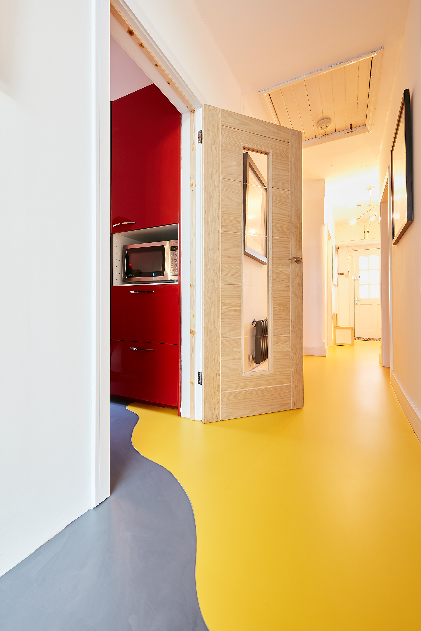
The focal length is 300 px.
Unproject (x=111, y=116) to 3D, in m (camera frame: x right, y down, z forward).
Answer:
(-0.76, -1.54, 2.31)

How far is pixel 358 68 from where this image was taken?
7.77 ft

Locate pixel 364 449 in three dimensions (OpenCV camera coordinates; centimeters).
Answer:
(74, 64, 144)

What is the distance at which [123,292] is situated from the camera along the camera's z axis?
2195mm

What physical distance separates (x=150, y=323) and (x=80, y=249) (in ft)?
3.73

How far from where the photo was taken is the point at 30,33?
0.80 meters

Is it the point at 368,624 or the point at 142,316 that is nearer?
the point at 368,624

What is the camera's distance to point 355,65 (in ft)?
7.66

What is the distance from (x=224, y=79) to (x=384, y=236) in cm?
251

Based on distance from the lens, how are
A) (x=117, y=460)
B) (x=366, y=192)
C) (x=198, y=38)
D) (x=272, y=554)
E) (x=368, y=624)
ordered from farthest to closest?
(x=366, y=192)
(x=198, y=38)
(x=117, y=460)
(x=272, y=554)
(x=368, y=624)

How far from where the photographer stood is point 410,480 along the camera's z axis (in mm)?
1171

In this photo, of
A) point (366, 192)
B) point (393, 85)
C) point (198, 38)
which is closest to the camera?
point (198, 38)

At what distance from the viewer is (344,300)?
24.4 ft

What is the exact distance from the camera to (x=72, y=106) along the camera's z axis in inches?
36.5

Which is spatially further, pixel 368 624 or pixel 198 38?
pixel 198 38

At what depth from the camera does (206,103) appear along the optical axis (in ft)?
6.07

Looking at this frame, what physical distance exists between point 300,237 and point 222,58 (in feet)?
4.75

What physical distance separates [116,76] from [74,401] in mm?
2561

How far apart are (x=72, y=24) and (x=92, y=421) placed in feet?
4.14

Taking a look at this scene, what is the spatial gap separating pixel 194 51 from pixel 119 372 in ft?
6.96

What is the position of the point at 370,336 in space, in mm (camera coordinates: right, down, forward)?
(3885, 505, 7242)

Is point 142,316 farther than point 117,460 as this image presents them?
Yes

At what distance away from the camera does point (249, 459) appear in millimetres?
1324
